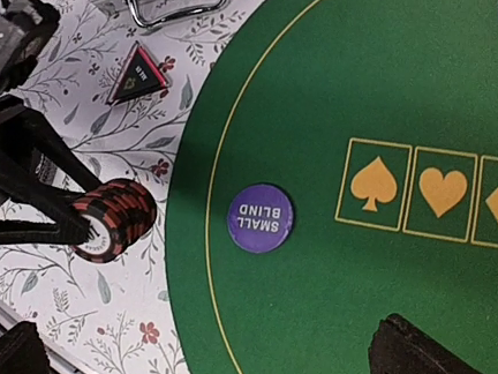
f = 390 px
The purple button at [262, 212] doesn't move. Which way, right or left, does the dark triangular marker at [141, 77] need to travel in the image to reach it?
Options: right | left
right
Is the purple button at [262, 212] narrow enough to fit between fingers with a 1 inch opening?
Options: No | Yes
No
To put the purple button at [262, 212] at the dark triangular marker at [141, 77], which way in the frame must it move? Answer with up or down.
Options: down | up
up
